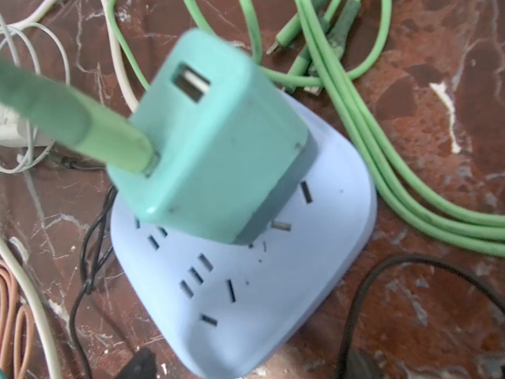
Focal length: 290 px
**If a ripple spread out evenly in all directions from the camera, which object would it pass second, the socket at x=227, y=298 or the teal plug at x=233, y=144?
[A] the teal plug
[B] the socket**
[B]

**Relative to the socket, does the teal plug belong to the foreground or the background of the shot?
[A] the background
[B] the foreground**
[B]

